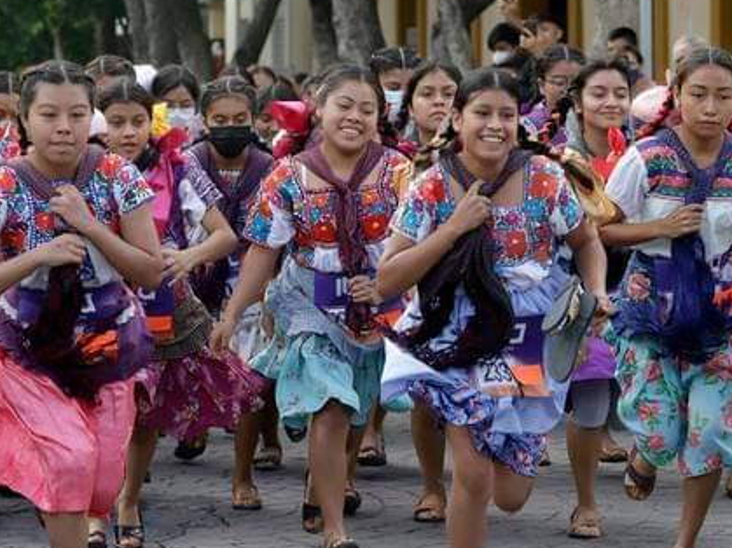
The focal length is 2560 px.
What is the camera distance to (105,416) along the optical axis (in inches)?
323

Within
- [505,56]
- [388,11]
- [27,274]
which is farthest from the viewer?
[388,11]

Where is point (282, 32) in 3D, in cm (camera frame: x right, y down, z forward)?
(-165, -476, 5058)

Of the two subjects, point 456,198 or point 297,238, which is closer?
point 456,198

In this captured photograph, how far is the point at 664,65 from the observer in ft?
94.4

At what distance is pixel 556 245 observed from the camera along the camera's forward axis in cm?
846

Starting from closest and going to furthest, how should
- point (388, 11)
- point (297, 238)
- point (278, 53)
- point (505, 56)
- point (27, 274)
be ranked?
1. point (27, 274)
2. point (297, 238)
3. point (505, 56)
4. point (388, 11)
5. point (278, 53)

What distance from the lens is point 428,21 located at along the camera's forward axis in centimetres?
3886

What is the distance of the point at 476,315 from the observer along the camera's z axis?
806cm

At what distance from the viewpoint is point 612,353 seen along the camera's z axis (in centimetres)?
1075

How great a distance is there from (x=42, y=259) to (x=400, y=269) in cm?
111

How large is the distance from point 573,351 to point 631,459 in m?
2.05

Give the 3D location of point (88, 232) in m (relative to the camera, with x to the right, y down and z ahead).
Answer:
(-0.86, -0.13, 7.98)

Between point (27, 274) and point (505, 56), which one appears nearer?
point (27, 274)

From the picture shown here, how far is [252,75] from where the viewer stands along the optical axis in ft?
71.7

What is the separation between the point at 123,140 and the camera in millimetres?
10356

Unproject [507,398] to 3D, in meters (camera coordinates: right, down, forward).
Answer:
(0.45, 0.39, 8.05)

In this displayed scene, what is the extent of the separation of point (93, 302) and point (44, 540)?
2260 mm

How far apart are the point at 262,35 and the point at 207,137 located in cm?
2219

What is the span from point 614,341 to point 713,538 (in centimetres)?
87

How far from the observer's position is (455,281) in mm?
8083

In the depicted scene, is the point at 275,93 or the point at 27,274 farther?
the point at 275,93

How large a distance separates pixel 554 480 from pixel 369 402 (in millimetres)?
2213
